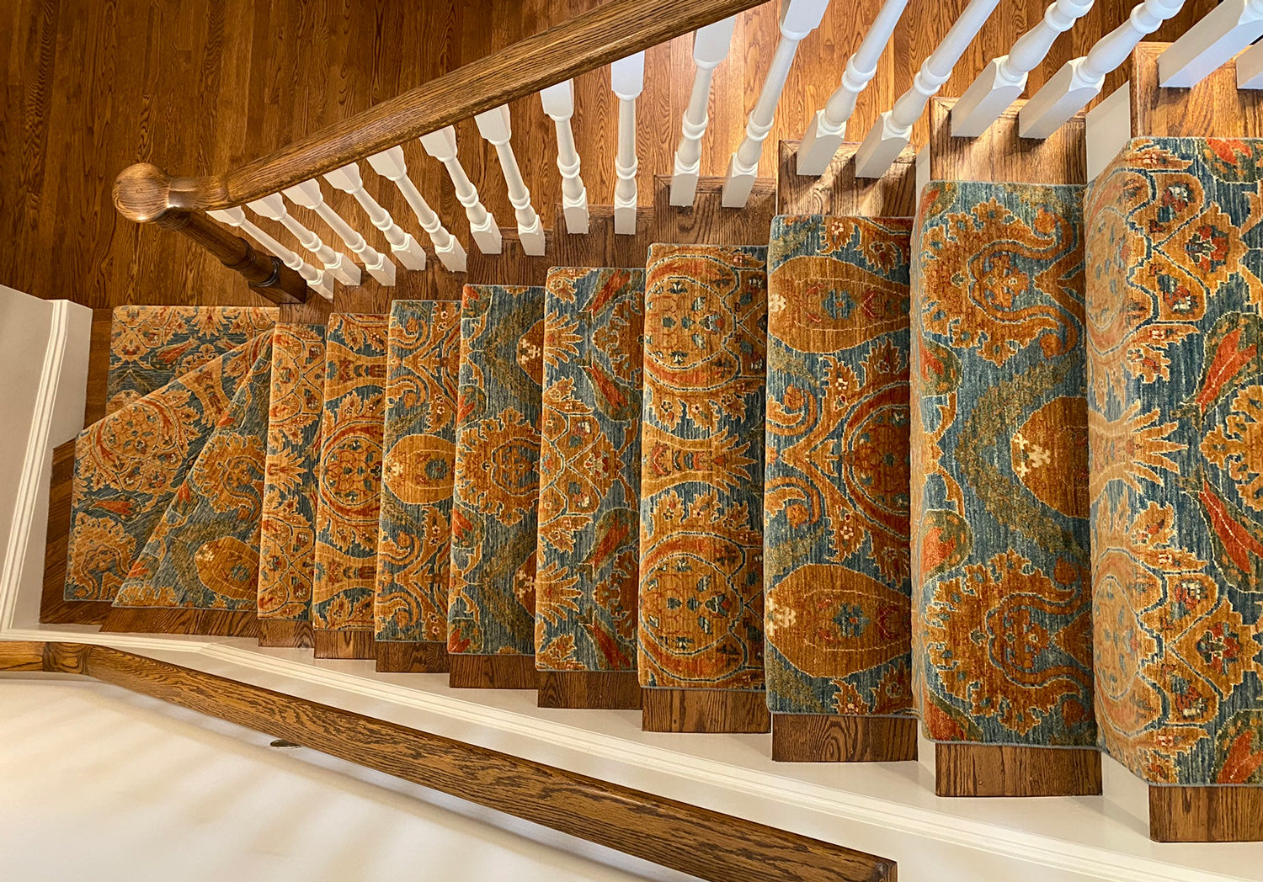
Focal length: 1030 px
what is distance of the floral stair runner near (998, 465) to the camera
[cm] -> 183.3
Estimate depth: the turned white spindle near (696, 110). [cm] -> 206.4
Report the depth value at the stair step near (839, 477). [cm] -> 204.2
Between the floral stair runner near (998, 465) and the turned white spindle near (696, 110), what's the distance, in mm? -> 911
